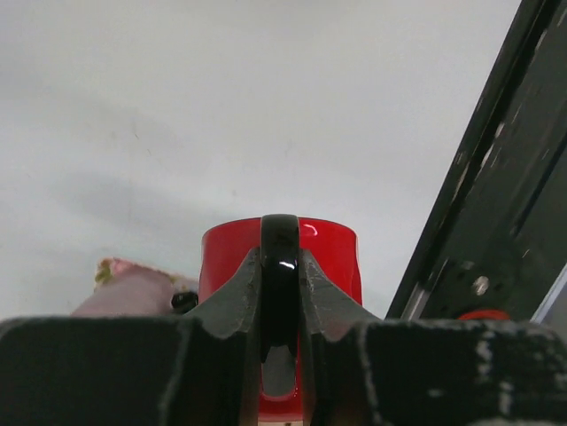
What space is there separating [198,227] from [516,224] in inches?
12.61

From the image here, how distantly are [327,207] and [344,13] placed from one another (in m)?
0.175

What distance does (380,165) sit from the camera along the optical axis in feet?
1.094

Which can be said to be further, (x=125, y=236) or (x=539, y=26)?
(x=125, y=236)

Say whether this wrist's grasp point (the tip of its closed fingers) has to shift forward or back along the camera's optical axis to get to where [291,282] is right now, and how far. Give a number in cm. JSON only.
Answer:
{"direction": "back", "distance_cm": 2.9}

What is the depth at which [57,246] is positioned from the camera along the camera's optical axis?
396 mm

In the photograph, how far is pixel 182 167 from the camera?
0.353m

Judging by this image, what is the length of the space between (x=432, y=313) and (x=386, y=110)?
0.218 metres

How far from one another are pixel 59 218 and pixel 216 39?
0.856 ft

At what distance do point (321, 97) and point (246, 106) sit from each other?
7.1cm

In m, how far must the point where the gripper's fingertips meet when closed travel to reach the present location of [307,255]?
0.017

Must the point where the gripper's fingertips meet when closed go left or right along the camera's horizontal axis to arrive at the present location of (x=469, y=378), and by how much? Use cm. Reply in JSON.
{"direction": "right", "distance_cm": 1.8}

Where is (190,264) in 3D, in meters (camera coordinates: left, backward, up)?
(0.107, -0.385, -0.055)

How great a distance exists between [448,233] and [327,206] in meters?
0.124

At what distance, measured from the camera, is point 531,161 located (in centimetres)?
31.6

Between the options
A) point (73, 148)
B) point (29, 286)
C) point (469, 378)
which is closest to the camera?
point (469, 378)

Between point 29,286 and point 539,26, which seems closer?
point 539,26

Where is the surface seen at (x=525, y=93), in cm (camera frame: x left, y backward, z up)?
(-21.0, -30.1, 10.7)

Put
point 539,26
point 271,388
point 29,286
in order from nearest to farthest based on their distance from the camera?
1. point 271,388
2. point 539,26
3. point 29,286

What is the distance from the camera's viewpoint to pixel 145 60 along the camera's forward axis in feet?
1.066

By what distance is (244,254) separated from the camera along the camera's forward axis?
0.512 ft

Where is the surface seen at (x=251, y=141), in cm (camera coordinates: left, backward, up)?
(3.5, -33.8, 7.2)

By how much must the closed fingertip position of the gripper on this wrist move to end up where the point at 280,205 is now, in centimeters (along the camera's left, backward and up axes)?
(0.4, -20.6, 2.8)

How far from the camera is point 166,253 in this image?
38.4cm

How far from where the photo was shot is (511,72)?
30.0 centimetres

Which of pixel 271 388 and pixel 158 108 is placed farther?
pixel 158 108

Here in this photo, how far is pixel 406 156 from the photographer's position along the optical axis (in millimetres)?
329
